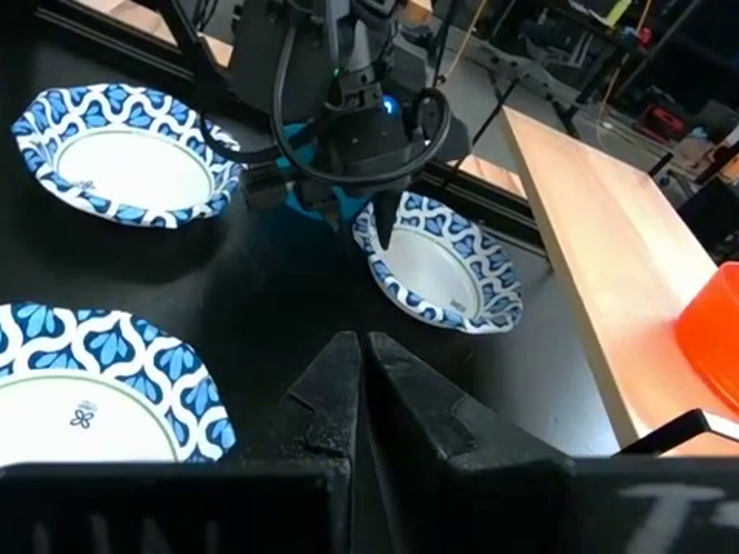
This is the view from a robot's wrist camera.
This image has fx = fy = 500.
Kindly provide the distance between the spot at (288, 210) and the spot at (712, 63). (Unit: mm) roughly 4784 mm
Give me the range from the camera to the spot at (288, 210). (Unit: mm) roughly 493 mm
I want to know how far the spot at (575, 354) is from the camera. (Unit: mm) roughly 540 mm
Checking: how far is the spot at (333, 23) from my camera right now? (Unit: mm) roughly 270 mm
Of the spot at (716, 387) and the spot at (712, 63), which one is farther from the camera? the spot at (712, 63)
